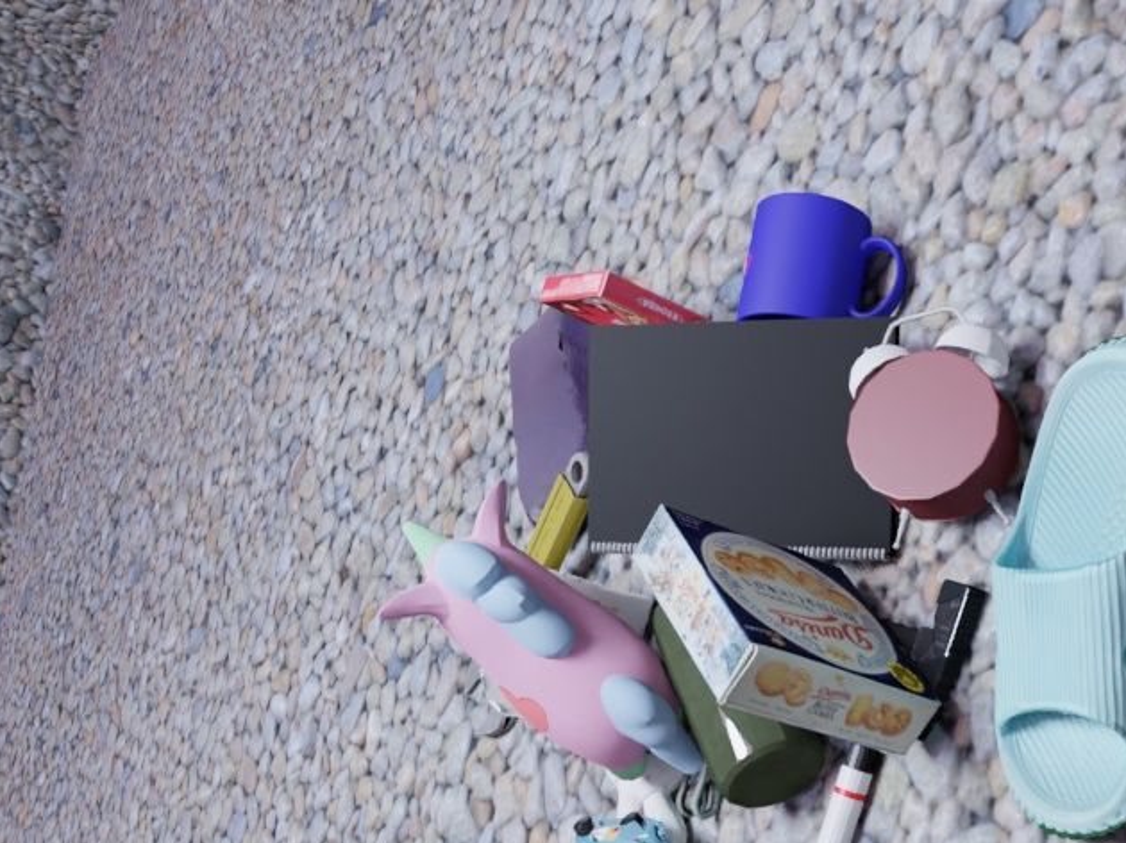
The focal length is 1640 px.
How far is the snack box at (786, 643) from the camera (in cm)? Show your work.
Edges: (653, 598), (939, 701)
Physical size ~ 17.5 cm
Apparent size = sqrt((939 - 653)**2 + (701 - 598)**2) = 304 px
Distance = focal length * physical size / apparent size = 1640 * 17.5 / 304 = 94.4 cm
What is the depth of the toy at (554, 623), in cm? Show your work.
Edges: (444, 539), (689, 772)
Physical size ~ 22.1 cm
Apparent size = sqrt((689 - 444)**2 + (772 - 539)**2) = 338 px
Distance = focal length * physical size / apparent size = 1640 * 22.1 / 338 = 107.2 cm
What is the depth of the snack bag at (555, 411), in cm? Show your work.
Edges: (542, 309), (537, 518)
Physical size ~ 17.1 cm
Apparent size = sqrt((542 - 537)**2 + (518 - 309)**2) = 209 px
Distance = focal length * physical size / apparent size = 1640 * 17.1 / 209 = 134.2 cm
